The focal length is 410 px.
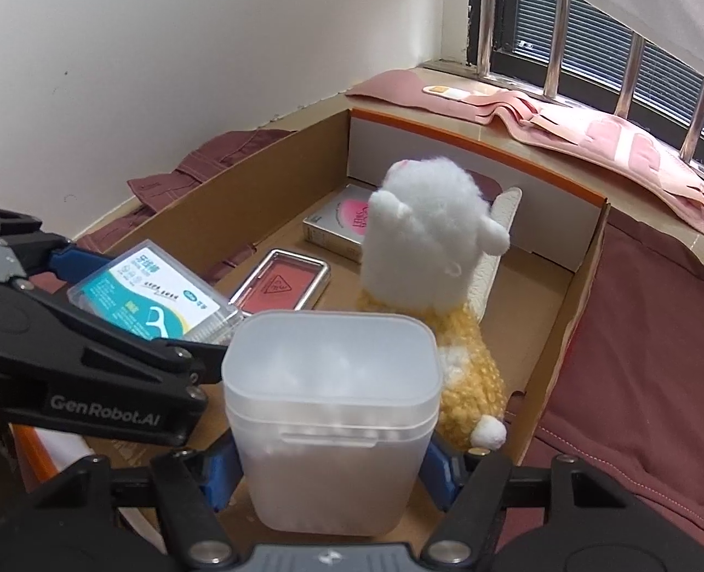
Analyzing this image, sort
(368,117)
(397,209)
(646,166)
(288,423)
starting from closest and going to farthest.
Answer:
(288,423) → (397,209) → (368,117) → (646,166)

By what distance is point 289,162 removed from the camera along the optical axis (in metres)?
0.308

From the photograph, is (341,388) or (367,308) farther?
(367,308)

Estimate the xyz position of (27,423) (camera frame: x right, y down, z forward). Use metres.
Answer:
(-0.078, 0.030, 0.071)

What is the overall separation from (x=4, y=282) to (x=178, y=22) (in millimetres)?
382

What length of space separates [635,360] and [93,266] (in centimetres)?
34.4

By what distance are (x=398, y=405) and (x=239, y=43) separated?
480mm

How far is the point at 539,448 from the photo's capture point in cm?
19.5

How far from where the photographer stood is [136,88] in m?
0.346

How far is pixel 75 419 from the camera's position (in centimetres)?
8.2

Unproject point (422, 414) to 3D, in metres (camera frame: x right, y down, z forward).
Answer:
(0.018, 0.032, 0.098)

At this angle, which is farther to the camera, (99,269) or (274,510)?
(99,269)

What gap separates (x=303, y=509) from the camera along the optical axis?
115mm

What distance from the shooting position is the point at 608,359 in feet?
0.770

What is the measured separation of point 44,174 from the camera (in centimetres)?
30.3

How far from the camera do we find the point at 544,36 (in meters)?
0.624

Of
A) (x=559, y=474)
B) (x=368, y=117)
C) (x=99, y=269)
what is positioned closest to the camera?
(x=559, y=474)

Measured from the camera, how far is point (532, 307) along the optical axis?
268 mm

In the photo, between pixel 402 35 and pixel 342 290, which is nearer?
pixel 342 290

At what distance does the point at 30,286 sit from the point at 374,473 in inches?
4.83

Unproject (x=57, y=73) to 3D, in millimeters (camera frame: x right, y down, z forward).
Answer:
(-264, -208, 266)

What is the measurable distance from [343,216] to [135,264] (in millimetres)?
160

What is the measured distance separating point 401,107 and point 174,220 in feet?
1.389
